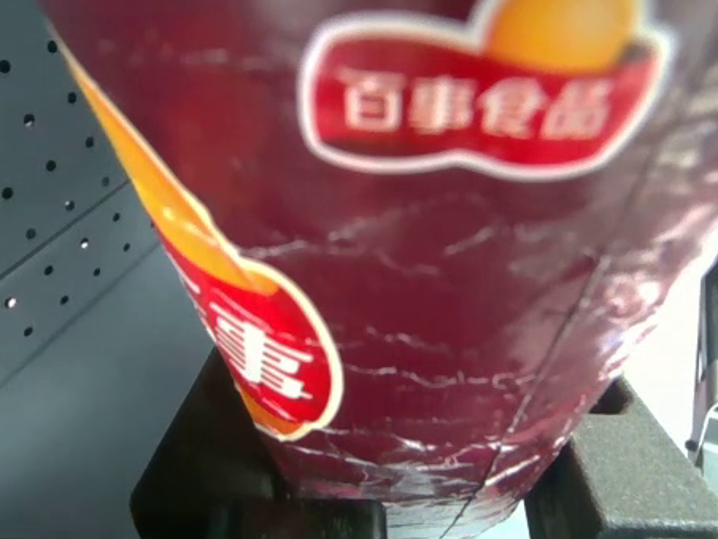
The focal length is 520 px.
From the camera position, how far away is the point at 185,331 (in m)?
0.292

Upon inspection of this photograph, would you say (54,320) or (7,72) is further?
(54,320)

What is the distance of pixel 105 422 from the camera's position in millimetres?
252

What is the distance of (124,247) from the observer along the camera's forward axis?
29.9cm

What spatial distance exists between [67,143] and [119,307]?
9.5cm

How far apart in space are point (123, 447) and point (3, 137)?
14.9cm

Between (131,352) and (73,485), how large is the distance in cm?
7.1

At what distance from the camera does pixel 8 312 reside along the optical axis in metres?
0.243

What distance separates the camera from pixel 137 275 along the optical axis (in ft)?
1.017

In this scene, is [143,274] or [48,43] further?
[143,274]

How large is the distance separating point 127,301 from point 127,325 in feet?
0.055

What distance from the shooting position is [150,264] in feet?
1.040

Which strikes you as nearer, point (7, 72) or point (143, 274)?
point (7, 72)

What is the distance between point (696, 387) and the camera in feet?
1.515

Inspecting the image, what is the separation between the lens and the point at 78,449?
242 millimetres

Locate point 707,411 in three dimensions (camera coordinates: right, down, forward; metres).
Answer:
(0.290, 0.118, 0.429)

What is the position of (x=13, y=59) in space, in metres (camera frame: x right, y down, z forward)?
(-0.141, -0.085, 0.209)

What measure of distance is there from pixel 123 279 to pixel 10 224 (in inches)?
3.19

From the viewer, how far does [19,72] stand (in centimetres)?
21.4

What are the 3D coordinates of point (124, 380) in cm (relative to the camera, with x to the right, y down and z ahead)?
(-12.2, 5.8, 26.6)
